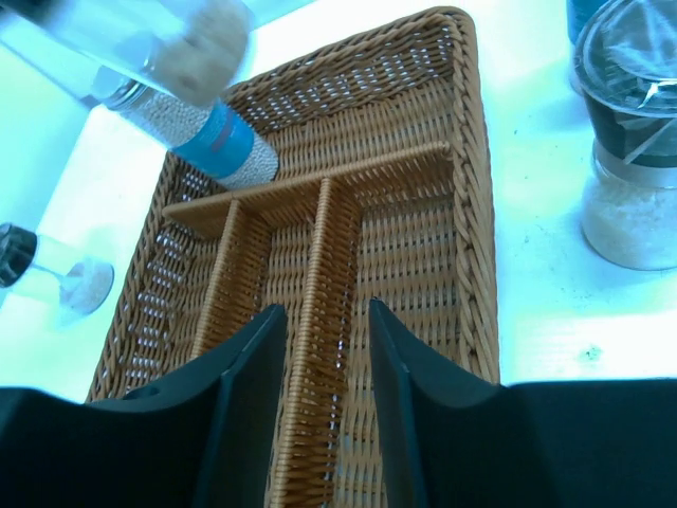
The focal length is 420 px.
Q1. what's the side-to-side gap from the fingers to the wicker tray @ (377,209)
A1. 3.4 centimetres to the right.

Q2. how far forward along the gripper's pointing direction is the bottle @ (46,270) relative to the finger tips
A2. 17.7 centimetres.

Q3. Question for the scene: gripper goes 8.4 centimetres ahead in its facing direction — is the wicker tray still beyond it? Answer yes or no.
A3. Yes.

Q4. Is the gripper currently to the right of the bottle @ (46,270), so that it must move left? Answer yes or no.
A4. Yes.

